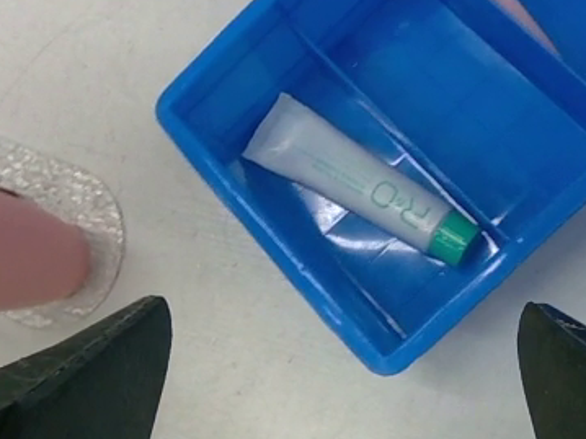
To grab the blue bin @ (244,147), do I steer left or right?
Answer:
left
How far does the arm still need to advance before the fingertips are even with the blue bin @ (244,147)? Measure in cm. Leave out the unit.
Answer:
23.3
